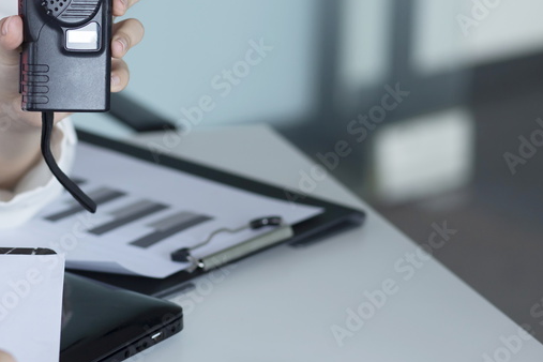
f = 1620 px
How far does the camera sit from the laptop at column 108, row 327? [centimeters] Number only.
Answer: 90.3
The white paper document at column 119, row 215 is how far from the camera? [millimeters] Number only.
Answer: 1071
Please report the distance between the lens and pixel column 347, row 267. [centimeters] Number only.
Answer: 101.2
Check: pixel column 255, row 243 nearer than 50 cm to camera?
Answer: No.
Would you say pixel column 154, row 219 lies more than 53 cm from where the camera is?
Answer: Yes.
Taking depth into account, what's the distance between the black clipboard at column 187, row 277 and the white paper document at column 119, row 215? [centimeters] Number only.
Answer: 10.4
